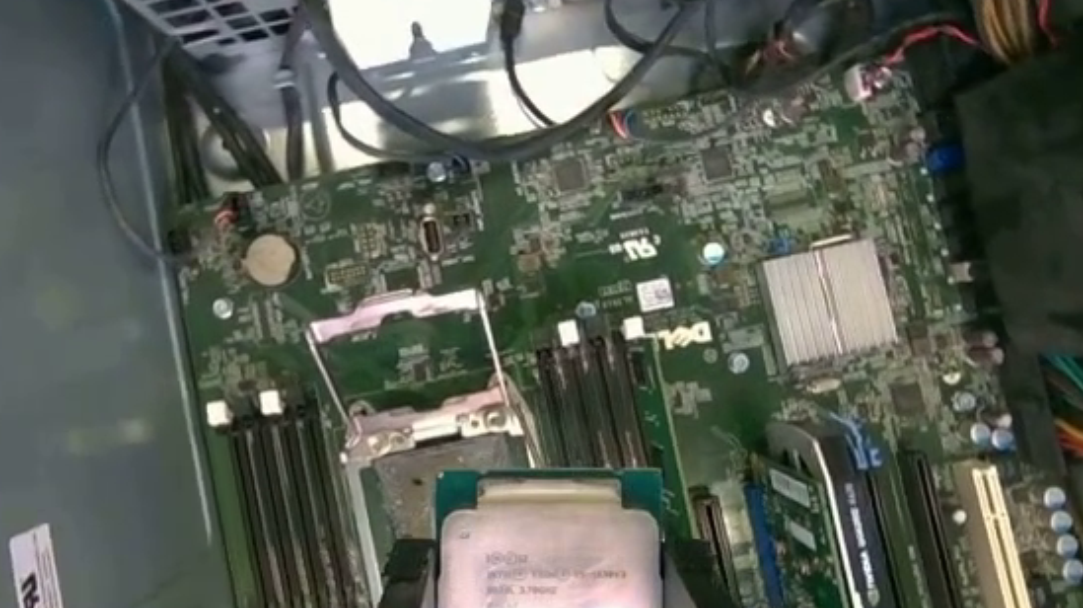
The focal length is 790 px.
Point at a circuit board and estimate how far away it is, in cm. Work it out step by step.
Location: (636, 269)
Edges: (222, 516), (992, 373)
Apparent size = √((992 − 222)² + (516 − 373)²) = 783 px
Real size ≈ 30.6 cm
Distance from the camera = focal length × real size ÷ apparent size = 790 × 30.6 ÷ 783 = 30.9 cm
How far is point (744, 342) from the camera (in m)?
0.307
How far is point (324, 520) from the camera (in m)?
0.301
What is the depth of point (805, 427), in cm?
25.5
